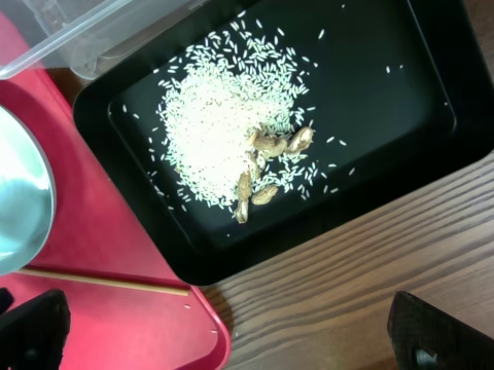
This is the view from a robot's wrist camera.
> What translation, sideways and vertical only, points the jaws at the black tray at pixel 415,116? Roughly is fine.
Just 0.15 metres right and 0.01 metres up.
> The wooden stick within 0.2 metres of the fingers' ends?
No
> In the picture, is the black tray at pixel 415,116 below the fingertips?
No.
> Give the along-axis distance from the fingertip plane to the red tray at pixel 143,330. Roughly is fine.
Around 0.19 metres to go.
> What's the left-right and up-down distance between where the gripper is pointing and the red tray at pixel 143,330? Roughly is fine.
Adjust 0.09 metres left and 0.22 metres down.
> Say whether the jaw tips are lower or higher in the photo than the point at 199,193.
In the photo, the jaw tips appear lower than the point at 199,193.
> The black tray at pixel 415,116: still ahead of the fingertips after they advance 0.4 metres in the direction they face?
No
